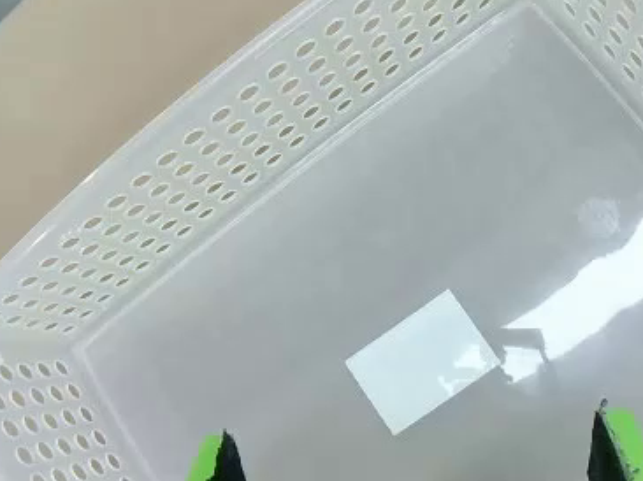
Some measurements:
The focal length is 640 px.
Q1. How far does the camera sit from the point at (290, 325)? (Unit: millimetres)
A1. 256 mm

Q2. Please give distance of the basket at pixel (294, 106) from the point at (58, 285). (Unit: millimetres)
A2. 115 mm

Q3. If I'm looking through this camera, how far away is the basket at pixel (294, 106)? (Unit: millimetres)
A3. 231 mm

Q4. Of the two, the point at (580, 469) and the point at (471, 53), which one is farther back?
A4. the point at (471, 53)

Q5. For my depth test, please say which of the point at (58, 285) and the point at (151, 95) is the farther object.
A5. the point at (151, 95)

